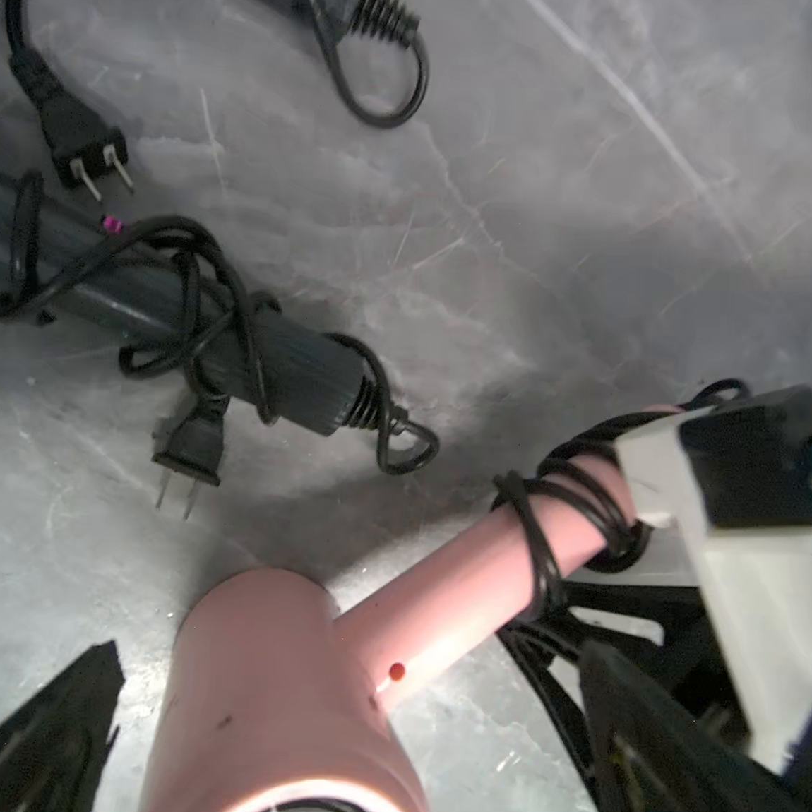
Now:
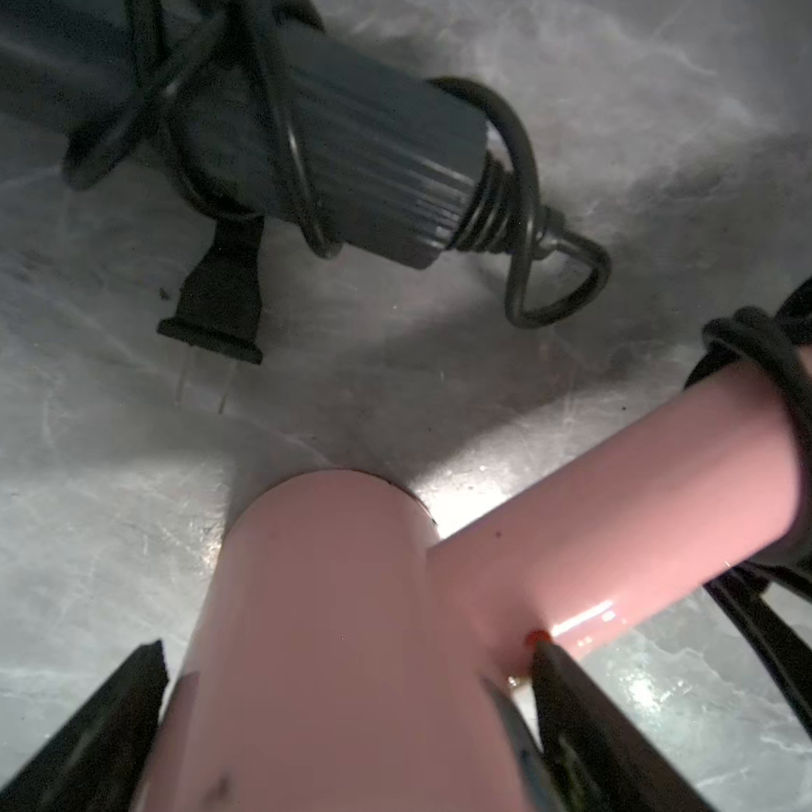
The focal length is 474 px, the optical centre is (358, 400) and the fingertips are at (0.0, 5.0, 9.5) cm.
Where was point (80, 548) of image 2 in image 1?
[52, 621]
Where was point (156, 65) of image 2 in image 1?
[194, 333]
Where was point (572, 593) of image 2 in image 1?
[417, 641]
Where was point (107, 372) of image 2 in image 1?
[104, 485]
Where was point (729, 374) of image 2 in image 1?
[501, 510]
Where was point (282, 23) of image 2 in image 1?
[259, 309]
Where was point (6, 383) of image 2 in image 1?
[26, 488]
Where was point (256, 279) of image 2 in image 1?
[222, 432]
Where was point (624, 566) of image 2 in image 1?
[444, 625]
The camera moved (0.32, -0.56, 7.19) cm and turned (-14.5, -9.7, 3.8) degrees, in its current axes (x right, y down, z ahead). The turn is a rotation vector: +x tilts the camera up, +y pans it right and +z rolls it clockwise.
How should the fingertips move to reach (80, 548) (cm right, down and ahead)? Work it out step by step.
In image 1: (52, 621)
Lens distortion: small
Without the rotation = (52, 621) rotated by (14.5, 9.7, -3.8) degrees = (183, 490)
Disparity in x = 183 - 80 = 103 px
Pixels from centre = 183 - 358 = -175 px
Depth = (focal length * move right - pixels from centre * move ahead) / disparity = (474 * 0.32 - (-175) * 7.19) / 103 = (151.68 - (-1258.25)) / 103 = 1409.93 / 103 = 13.7 cm
Right of the camera ~ -8.0 cm
Down from the camera ~ 4.0 cm
From the fingertips = (right, down, depth) - fingertips = (-8.0, 4.0, 13.7) - (0.0, 5.0, 9.5) = (-8.0, -1.0, 4.2) cm
Between the fingers? no
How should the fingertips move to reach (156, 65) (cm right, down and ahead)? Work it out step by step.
In image 1: (194, 333)
Lens distortion: small
Without the rotation = (194, 333) rotated by (14.5, 9.7, -3.8) degrees = (264, 218)
Disparity in y = 218 - 65 = 153 px
Pixels from centre = 218 - 400 = -182 px
Depth = (focal length * move down - pixels from centre * move ahead) / disparity = (474 * (-0.56) - (-182) * 7.19) / 153 = (-265.44 - (-1308.58)) / 153 = 1043.14 / 153 = 6.8 cm
Right of the camera ~ -2.9 cm
Down from the camera ~ -4.5 cm
From the fingertips = (right, down, depth) - fingertips = (-2.9, -4.5, 6.8) - (0.0, 5.0, 9.5) = (-2.9, -9.5, -2.7) cm
Between the fingers? no
